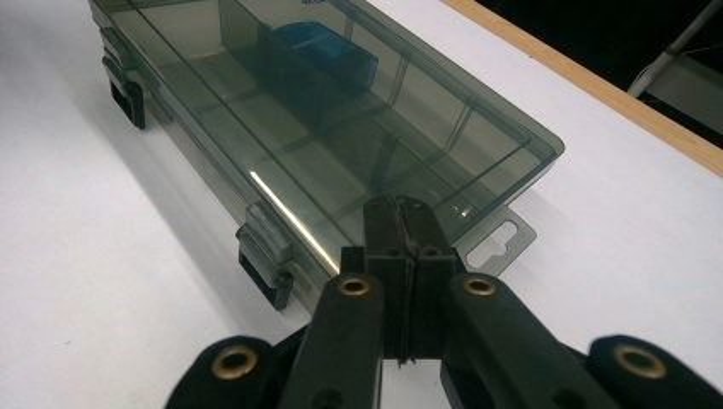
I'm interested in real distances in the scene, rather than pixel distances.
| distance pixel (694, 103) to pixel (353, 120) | 1627 mm |
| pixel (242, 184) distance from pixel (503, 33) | 380 mm |
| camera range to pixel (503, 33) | 400 mm |
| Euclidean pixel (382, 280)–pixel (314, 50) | 184 mm |
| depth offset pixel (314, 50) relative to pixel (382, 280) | 144 mm |
